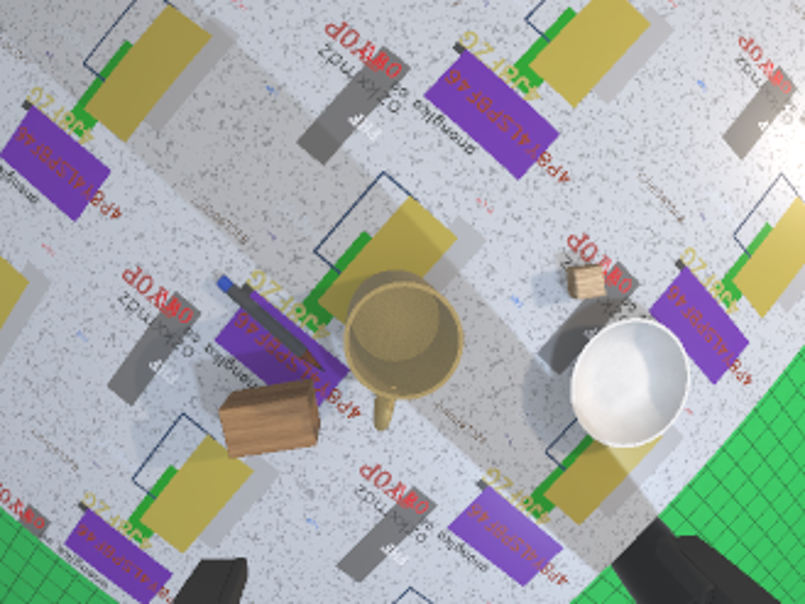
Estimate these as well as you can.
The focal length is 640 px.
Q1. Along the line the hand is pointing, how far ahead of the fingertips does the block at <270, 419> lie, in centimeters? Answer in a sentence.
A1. In the gripper's forward direction, the gap from the tips to the block at <270, 419> measures 34.9cm.

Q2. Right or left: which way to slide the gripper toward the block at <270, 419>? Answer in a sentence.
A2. Measured against the claw, the block at <270, 419> lies left.

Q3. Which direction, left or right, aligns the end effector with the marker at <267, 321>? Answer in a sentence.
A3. Aligning the TCP with the marker at <267, 321> requires a shift to the left.

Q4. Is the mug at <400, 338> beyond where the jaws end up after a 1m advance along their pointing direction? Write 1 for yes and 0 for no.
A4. 0

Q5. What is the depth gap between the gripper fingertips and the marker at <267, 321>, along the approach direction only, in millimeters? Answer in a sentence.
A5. Along where the gripper points, the separation between its tips and the marker at <267, 321> is 394mm.

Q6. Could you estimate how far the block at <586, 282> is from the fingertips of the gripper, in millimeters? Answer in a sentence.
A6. The block at <586, 282> is located 412mm from the end effector's fingertips.

